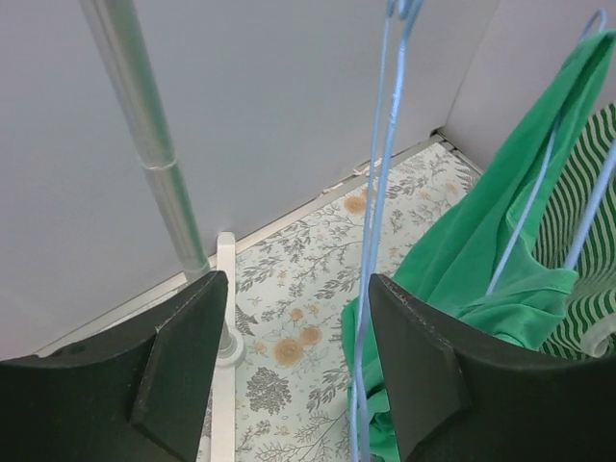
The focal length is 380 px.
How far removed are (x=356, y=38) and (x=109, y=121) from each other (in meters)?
0.326

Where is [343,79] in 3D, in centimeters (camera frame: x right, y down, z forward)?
(6.1, -22.1, 53.7)

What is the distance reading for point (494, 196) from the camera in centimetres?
36.0

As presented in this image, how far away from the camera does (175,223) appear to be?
0.263 m

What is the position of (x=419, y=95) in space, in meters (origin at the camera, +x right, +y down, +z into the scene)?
(0.216, -0.252, 0.684)

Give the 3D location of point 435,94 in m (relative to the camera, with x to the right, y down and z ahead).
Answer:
(0.258, -0.266, 0.715)

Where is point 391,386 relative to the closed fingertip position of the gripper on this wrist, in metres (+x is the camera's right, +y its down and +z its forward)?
(0.028, 0.027, -0.038)

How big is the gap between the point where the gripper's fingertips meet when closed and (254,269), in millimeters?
468

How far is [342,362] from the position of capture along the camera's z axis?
53.4 cm

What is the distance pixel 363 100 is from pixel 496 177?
0.306 meters

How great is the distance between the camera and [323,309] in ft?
1.893

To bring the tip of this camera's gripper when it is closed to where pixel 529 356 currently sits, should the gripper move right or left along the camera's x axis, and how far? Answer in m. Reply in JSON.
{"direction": "right", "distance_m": 0.043}

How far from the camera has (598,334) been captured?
303mm

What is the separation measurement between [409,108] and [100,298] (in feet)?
2.012

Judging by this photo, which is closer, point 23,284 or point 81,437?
point 81,437

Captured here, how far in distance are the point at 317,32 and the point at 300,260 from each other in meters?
0.334

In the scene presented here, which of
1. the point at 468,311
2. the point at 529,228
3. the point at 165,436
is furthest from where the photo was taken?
the point at 529,228

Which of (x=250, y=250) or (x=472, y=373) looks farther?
(x=250, y=250)

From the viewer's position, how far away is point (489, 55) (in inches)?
26.17

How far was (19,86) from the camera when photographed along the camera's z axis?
309mm

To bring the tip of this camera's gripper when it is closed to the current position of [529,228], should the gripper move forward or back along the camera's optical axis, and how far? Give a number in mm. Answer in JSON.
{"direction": "forward", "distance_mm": 159}

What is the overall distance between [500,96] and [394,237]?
0.328 metres

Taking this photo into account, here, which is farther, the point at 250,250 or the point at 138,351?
the point at 250,250

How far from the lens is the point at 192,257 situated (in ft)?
0.992

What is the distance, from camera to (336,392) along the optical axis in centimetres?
51.2

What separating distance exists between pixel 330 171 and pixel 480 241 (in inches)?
14.23

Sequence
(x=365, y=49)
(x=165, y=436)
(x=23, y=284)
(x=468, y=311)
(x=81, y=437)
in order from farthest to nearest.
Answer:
(x=365, y=49) → (x=23, y=284) → (x=468, y=311) → (x=165, y=436) → (x=81, y=437)
